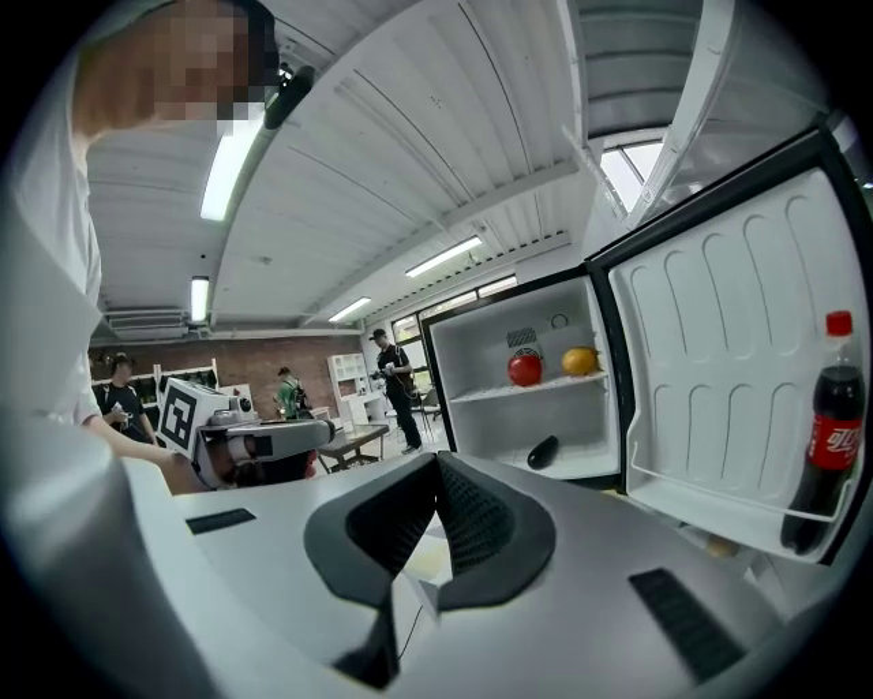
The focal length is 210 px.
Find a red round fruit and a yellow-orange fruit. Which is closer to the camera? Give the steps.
Red round fruit: pixel (525, 365), depth ≈ 43.3 cm
Yellow-orange fruit: pixel (580, 359), depth ≈ 37.4 cm
Depths: 37.4 < 43.3
Closer: yellow-orange fruit
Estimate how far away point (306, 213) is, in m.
1.663
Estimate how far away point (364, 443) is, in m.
1.624
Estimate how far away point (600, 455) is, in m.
0.380
